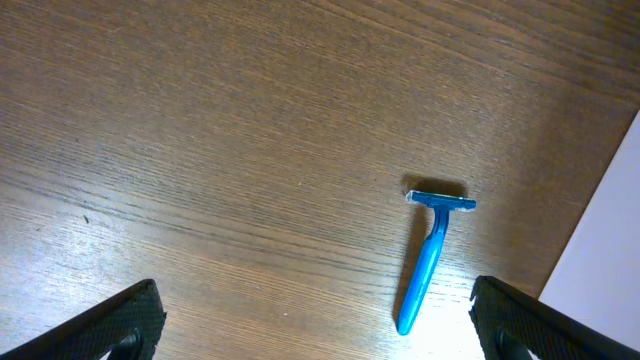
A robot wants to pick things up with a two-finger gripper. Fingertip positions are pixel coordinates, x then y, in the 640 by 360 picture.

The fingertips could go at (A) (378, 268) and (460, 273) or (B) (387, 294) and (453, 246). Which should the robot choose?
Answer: A

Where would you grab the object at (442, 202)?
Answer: [[395, 266], [445, 266]]

